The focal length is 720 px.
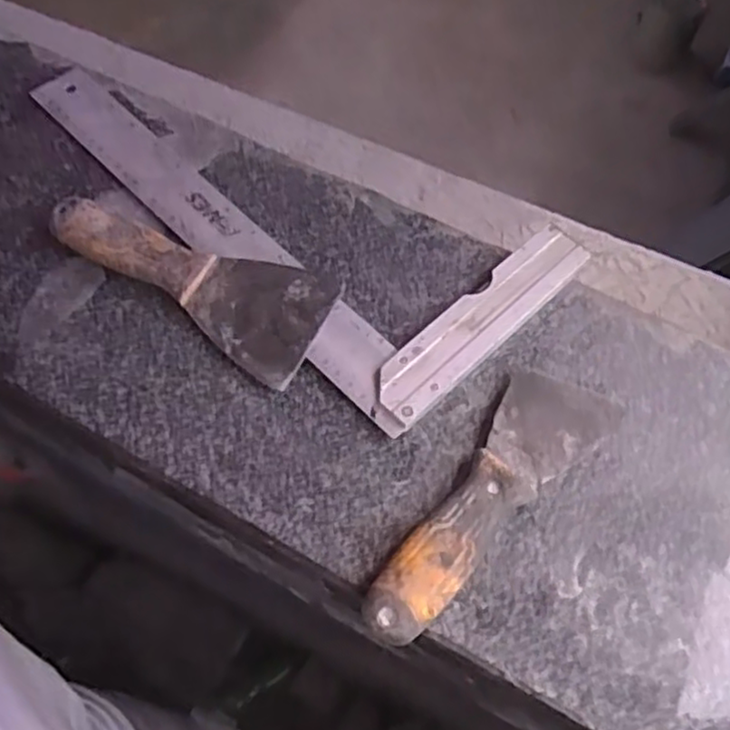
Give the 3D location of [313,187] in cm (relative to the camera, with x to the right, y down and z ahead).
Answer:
(-3.3, -11.4, 46.7)

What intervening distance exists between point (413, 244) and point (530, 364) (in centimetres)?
10.5

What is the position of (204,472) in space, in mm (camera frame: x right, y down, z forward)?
(-84, 56, 378)

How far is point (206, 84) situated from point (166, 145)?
678 mm

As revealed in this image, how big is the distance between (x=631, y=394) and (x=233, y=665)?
120.9 centimetres

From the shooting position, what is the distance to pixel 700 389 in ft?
1.323

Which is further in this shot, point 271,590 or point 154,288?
point 271,590

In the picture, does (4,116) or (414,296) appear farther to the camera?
(4,116)

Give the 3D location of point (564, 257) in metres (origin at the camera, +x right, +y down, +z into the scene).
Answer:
(0.118, -0.063, 0.427)

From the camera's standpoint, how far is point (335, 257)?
17.51 inches

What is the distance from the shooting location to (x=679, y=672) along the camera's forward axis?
0.334m

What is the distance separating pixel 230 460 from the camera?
1.252 ft

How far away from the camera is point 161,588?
1.385 m

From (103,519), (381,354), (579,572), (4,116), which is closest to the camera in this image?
(579,572)

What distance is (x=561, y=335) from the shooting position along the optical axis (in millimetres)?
418

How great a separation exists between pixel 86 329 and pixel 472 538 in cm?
24.8

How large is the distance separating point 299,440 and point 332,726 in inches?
45.89

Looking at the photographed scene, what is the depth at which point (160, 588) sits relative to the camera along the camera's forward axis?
1386 millimetres

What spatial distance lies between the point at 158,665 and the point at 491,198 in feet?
3.468

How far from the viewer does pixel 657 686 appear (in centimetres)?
33.1

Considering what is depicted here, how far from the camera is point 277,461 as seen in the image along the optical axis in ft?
1.250

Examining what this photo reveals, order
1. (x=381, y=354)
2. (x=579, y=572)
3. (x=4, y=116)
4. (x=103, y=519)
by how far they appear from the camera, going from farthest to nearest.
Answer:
1. (x=103, y=519)
2. (x=4, y=116)
3. (x=381, y=354)
4. (x=579, y=572)

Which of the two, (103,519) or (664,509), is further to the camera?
(103,519)
